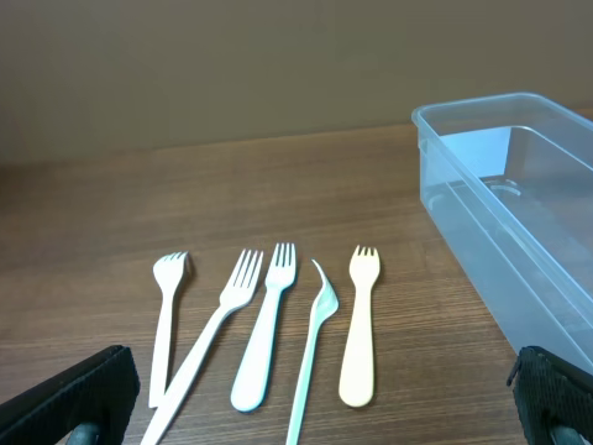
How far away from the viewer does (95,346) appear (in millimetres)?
325

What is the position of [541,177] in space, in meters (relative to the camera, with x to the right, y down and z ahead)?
(0.253, -0.047, 0.394)

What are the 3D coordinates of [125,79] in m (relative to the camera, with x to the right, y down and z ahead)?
(-0.238, -0.199, 0.577)

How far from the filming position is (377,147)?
54.7 cm

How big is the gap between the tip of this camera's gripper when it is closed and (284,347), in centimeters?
21.2

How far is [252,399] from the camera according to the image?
263 millimetres

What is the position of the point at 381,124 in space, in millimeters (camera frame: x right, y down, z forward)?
(129, -149, 603)

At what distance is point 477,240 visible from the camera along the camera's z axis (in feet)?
0.955

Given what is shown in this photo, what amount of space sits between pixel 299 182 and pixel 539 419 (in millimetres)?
426

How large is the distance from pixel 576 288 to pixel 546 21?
0.488m

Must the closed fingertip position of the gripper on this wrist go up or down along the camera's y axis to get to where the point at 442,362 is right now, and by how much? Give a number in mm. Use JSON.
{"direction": "down", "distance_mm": 62}

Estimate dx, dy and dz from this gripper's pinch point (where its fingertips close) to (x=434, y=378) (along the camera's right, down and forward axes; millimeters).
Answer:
(85, 70, 165)

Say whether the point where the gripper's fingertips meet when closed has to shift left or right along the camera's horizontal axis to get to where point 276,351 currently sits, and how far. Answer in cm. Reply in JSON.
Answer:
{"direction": "left", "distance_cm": 2.1}

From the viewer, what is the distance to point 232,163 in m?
0.559

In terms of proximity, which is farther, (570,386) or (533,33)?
(533,33)

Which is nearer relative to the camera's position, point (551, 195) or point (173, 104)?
point (551, 195)

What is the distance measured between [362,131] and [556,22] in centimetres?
29.5

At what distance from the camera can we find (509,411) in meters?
0.235

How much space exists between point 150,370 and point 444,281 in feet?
0.787

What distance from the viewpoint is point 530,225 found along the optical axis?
369 millimetres

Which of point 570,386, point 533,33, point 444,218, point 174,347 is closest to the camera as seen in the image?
point 570,386

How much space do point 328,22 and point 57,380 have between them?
1.763 ft

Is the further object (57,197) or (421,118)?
(57,197)

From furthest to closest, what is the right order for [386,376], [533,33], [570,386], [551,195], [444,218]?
1. [533,33]
2. [551,195]
3. [444,218]
4. [386,376]
5. [570,386]

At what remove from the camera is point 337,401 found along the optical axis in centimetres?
25.7

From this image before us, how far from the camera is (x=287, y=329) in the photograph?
1.023 ft

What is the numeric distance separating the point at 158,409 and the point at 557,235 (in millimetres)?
361
